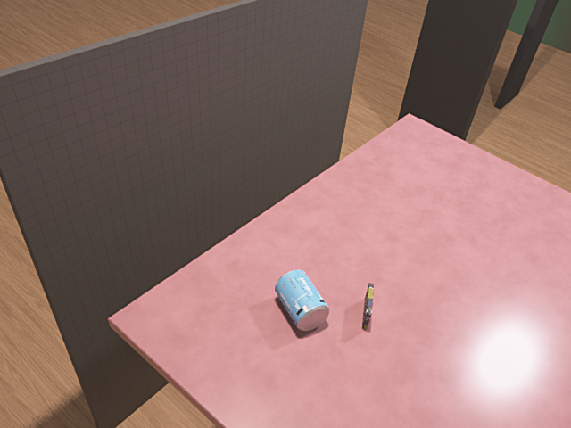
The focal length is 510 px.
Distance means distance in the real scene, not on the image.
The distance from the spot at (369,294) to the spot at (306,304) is 14.3 centimeters.
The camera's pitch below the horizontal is 43°.
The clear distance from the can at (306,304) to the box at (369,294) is 7.3 centimeters.
